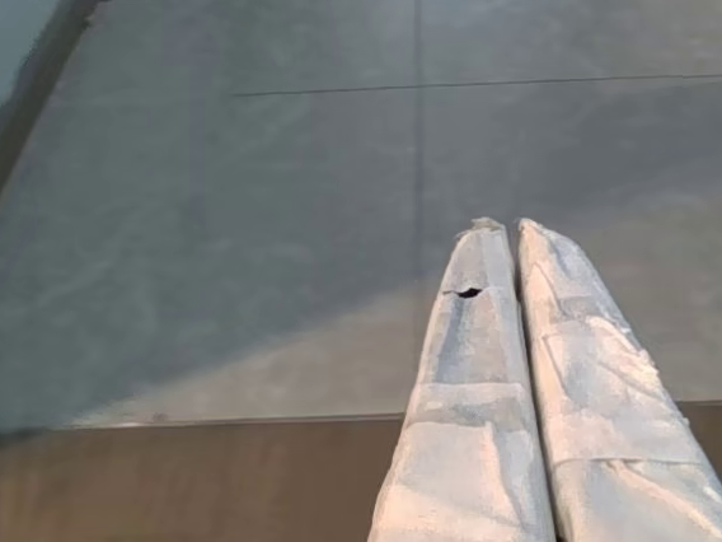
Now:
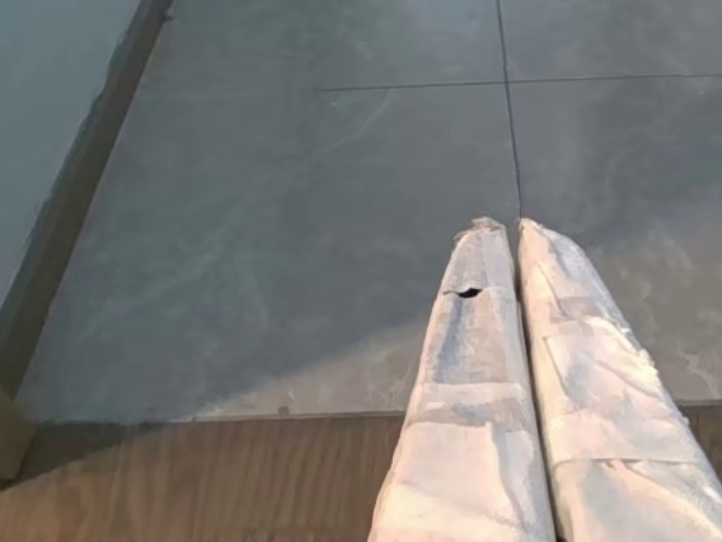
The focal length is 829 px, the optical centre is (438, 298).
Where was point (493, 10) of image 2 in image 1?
[414, 14]
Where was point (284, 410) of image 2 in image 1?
[159, 417]
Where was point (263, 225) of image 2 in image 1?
[161, 232]
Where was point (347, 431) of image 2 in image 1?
[220, 439]
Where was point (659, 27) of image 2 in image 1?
[576, 31]
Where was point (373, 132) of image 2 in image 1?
[280, 138]
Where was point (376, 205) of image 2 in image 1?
[275, 211]
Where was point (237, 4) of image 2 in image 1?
[159, 9]
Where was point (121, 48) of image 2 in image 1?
[32, 55]
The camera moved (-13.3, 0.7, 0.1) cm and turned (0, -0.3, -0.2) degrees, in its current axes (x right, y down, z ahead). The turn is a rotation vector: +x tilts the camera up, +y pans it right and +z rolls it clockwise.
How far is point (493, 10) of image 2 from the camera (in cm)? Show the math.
Match in image 1: (414, 14)
Lens distortion: small
With the camera's turn undone = (414, 14) rotated by (0, 0.3, 0.2) degrees = (419, 14)
Shift in x = 419 − 493 = -74 px
Pixels from centre = 419 − 438 = -19 px
Depth = (focal length × move right − pixels from centre × move ahead) ÷ shift = (829 × (-13.3) − (-19) × 0.1) ÷ (-74) = (-11025.7 − (-1.9)) ÷ (-74) = -11023.8 ÷ (-74) = 149.0 cm
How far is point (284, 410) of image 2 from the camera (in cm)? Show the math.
Match in image 1: (159, 417)
Lens distortion: small
With the camera's turn undone = (159, 417) rotated by (0, 0.3, 0.2) degrees = (163, 416)
Shift in x = 163 − 284 = -121 px
Pixels from centre = 163 − 438 = -275 px
Depth = (focal length × move right − pixels from centre × move ahead) ÷ shift = (829 × (-13.3) − (-275) × 0.1) ÷ (-121) = (-11025.7 − (-27.5)) ÷ (-121) = -10998.2 ÷ (-121) = 90.9 cm
